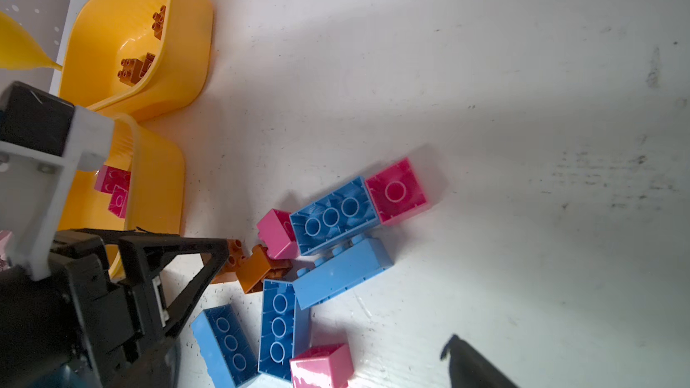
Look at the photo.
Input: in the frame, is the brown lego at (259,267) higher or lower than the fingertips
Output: higher
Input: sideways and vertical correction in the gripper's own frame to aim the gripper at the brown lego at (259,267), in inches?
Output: 1.6 left, 2.1 down
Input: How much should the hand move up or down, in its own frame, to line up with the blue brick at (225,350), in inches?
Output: 4.7 down
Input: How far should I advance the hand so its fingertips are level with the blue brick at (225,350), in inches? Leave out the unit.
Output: 3.5
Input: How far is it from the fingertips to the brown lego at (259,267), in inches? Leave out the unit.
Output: 5.0
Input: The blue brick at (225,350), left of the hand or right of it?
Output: left
